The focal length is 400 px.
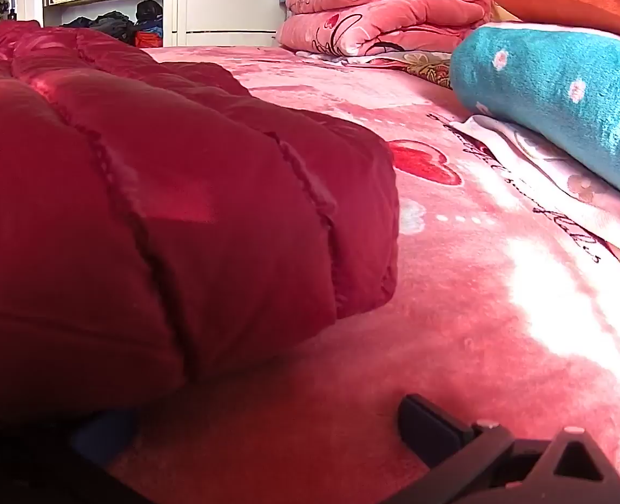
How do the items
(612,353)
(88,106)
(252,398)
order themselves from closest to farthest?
(88,106) < (252,398) < (612,353)

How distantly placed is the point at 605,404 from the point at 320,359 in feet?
0.45

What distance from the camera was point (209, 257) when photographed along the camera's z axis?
3.34 inches

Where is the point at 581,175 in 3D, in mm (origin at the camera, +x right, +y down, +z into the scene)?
(270, -85, 329)

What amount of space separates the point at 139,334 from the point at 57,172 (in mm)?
38

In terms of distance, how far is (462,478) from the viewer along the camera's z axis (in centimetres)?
6.4

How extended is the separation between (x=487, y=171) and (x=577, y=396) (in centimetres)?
27.8

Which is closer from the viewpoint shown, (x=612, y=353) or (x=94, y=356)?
(x=94, y=356)

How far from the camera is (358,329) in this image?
0.16 m

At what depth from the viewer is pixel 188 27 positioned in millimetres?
1899

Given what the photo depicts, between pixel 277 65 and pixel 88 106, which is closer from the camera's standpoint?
pixel 88 106

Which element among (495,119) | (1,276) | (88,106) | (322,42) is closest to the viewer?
(1,276)

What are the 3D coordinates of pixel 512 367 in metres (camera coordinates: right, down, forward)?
(0.089, 0.046, 0.153)

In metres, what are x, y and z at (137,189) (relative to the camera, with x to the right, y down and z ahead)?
(-0.034, -0.013, 0.075)

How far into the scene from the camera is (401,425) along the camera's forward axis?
120 mm

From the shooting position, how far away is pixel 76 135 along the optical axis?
7.2 centimetres

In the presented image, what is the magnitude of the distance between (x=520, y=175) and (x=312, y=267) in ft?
1.21

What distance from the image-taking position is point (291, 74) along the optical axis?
60.3cm

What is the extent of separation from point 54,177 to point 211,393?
0.294 feet

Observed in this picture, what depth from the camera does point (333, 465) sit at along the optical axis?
110 millimetres

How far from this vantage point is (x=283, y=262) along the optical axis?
98mm

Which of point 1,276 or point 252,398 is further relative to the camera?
point 252,398

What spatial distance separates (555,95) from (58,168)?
15.63 inches
